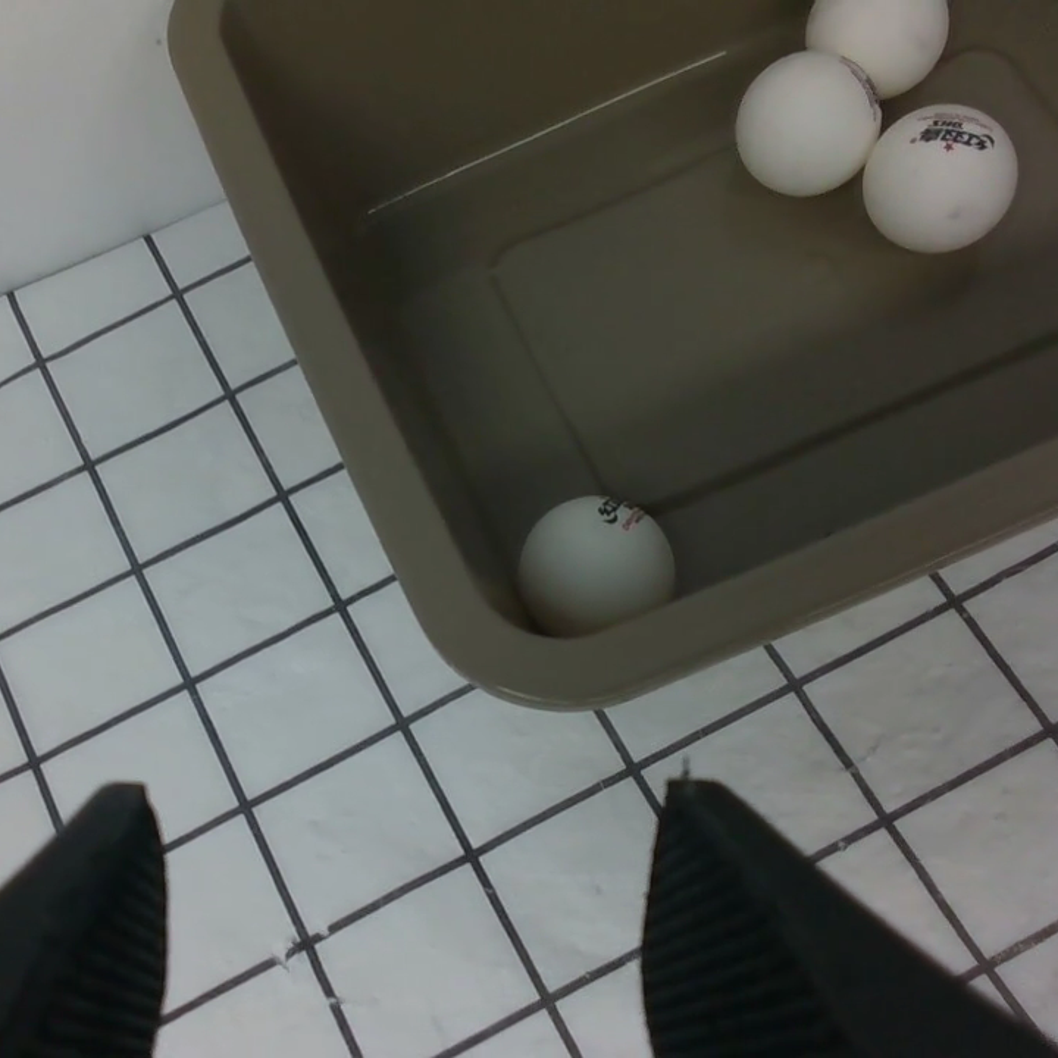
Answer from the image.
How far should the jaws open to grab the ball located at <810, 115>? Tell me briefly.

4.0 cm wide.

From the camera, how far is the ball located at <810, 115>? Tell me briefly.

Looks like 38.1 cm.

